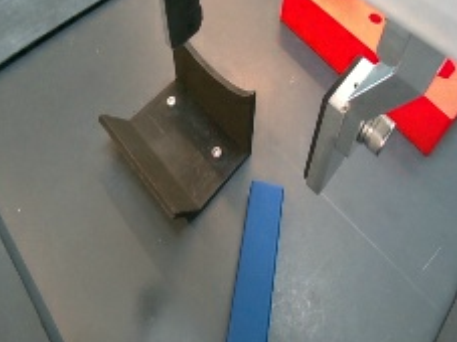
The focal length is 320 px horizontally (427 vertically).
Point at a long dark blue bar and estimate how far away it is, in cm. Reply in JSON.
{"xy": [246, 338], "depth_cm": 24.6}
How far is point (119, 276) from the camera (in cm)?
28.7
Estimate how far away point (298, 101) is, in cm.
37.8
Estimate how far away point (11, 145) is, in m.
0.349
